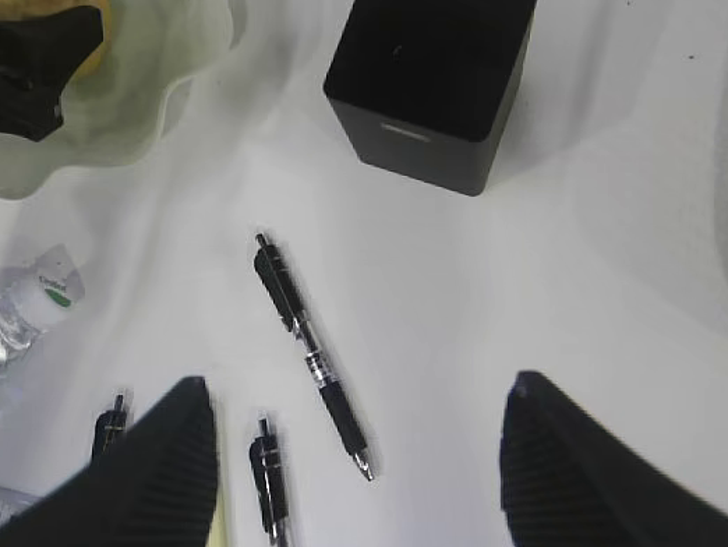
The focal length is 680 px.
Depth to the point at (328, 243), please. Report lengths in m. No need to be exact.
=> approx. 0.39 m
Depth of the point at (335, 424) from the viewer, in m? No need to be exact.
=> approx. 0.37 m
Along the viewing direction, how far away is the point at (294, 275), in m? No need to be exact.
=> approx. 0.39 m
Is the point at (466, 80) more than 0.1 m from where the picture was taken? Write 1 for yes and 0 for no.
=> 1
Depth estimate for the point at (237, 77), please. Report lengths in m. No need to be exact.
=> approx. 0.41 m
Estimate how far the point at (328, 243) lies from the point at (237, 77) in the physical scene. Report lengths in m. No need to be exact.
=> approx. 0.12 m
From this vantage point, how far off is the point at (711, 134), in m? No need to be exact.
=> approx. 0.36 m
